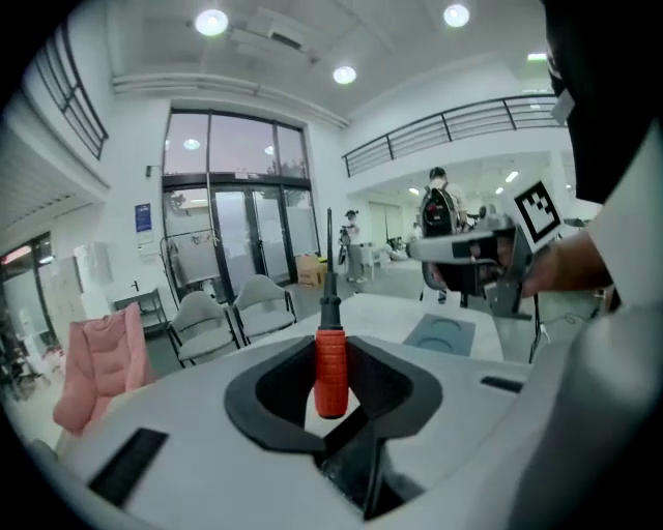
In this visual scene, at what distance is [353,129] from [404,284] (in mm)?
4936

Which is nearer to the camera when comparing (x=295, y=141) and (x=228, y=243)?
(x=228, y=243)

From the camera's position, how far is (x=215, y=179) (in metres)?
2.513

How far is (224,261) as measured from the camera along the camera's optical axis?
280.8cm

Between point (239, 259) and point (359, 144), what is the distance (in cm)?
471.5

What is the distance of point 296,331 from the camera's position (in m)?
0.567

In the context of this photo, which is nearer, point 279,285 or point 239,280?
point 239,280

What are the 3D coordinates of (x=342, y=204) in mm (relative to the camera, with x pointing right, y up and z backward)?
(389, 1851, -4704)

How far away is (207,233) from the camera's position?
2538mm

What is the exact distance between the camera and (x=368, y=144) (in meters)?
3.891

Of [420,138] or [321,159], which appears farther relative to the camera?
[321,159]

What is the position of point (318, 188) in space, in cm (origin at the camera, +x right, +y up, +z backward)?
(-31.0, 205.0, -404.6)

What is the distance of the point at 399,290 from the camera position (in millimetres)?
3018

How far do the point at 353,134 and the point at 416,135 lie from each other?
2064 millimetres

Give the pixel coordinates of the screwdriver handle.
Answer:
(332, 371)

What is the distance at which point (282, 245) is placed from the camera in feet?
12.382

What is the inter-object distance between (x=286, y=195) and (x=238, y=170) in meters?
1.285

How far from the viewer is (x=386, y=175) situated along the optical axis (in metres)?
3.889
